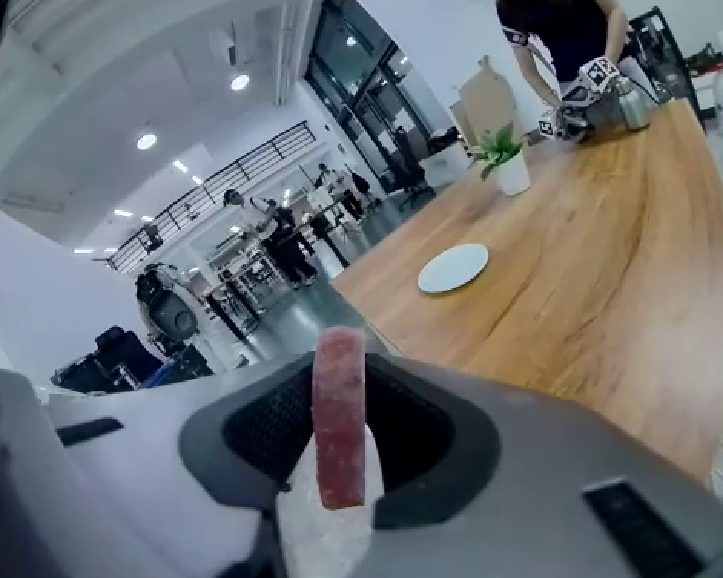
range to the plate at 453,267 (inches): 18.8
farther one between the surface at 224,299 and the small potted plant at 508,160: surface at 224,299
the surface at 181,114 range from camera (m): 3.924
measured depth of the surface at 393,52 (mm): 2854
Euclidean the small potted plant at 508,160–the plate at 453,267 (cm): 34.2
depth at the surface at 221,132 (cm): 479.9
